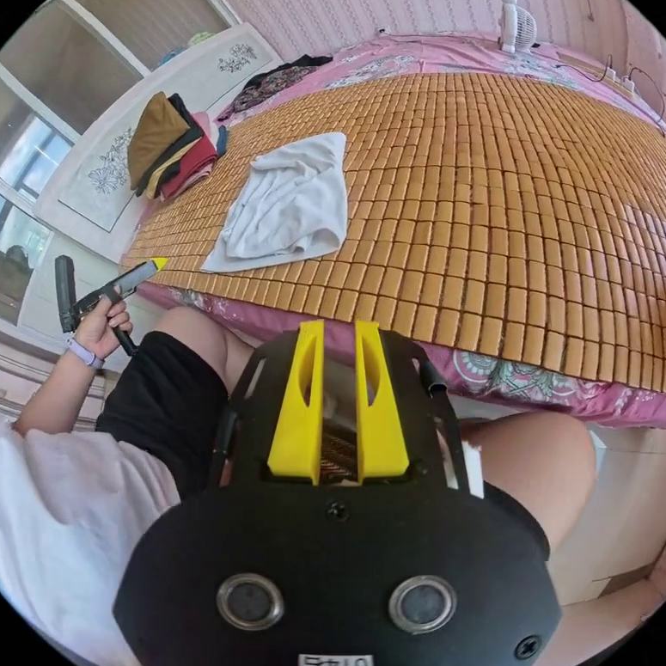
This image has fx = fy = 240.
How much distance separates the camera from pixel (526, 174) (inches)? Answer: 12.2 in
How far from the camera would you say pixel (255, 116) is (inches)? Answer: 35.9 in
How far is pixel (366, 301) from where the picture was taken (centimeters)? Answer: 36.9 cm
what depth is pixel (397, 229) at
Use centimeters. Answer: 38.4 cm
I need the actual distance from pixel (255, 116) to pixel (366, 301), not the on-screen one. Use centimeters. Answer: 129.5 cm
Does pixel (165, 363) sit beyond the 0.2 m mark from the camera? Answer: yes
